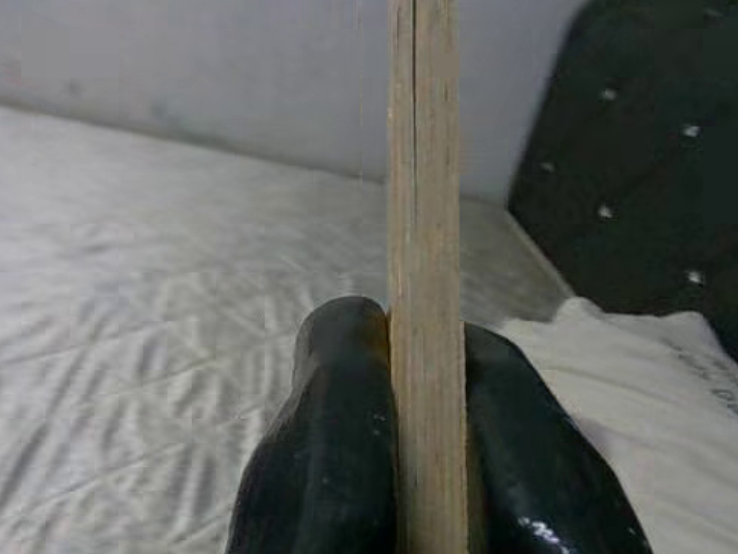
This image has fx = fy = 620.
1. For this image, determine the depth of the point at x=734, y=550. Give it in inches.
~18.9 in
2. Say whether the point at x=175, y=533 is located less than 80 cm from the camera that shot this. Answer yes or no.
yes
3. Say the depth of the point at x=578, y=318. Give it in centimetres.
~78.2 cm
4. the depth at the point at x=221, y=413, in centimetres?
~68.6 cm
